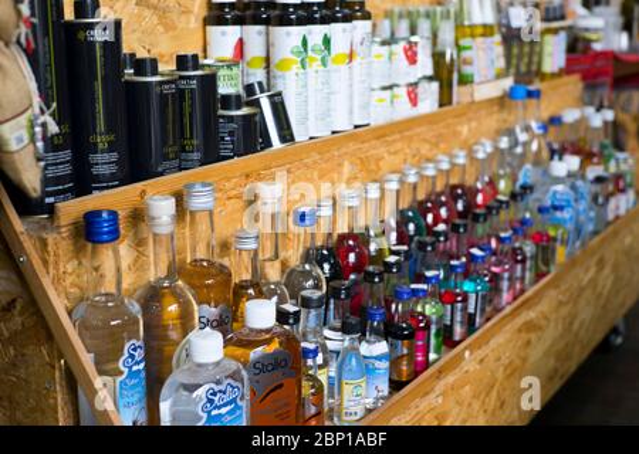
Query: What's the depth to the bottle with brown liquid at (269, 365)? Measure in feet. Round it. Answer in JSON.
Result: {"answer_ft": 5}
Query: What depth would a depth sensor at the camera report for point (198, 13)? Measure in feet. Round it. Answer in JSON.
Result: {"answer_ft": 6}
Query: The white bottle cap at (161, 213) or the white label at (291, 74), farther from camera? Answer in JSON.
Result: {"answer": "white label"}
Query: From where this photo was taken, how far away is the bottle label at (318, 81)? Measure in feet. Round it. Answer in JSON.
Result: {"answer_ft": 6}
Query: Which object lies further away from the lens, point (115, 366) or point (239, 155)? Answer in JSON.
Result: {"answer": "point (239, 155)"}
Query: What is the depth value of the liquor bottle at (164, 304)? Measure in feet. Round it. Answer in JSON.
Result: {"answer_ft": 5}
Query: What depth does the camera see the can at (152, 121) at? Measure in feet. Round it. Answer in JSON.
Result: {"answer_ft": 5}
